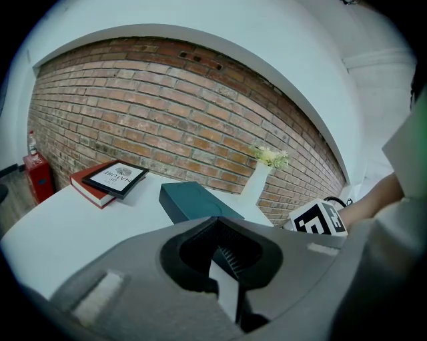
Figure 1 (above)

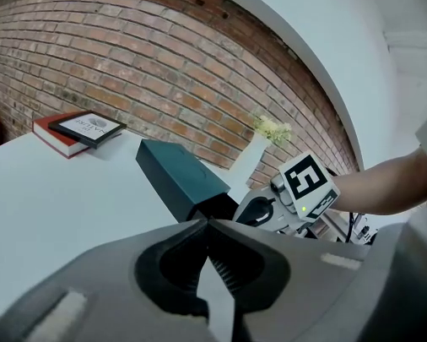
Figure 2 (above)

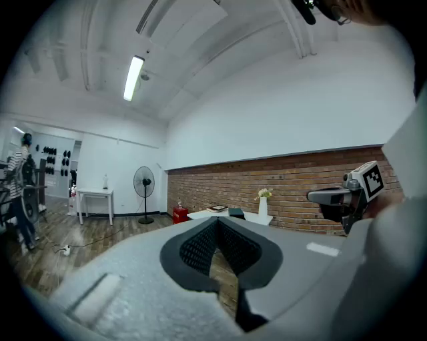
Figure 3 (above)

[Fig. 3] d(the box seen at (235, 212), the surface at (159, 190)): 109 in
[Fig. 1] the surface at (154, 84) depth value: 14 in
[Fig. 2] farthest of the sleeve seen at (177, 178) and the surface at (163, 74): The surface at (163, 74)
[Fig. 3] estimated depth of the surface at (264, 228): 3 in
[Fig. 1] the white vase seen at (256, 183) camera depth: 18 in
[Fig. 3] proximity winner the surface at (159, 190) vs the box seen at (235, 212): The box seen at (235, 212)
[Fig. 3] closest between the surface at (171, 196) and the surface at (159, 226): The surface at (159, 226)
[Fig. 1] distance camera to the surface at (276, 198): 28 in
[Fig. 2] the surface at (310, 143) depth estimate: 29 in
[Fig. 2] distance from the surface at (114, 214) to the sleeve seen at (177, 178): 5 in
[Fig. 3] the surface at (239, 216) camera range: 37 in
